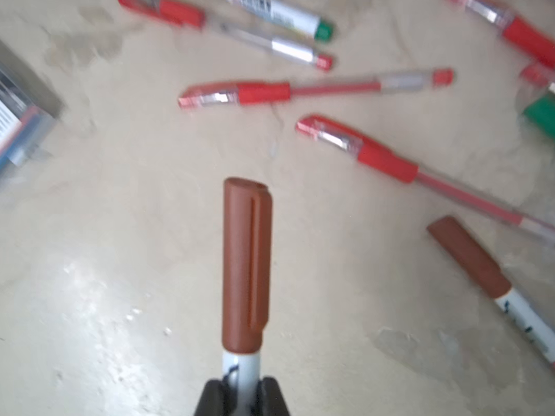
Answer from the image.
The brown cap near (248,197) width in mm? 11 millimetres
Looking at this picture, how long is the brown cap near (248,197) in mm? 41 millimetres
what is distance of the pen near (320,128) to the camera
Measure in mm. 192 millimetres
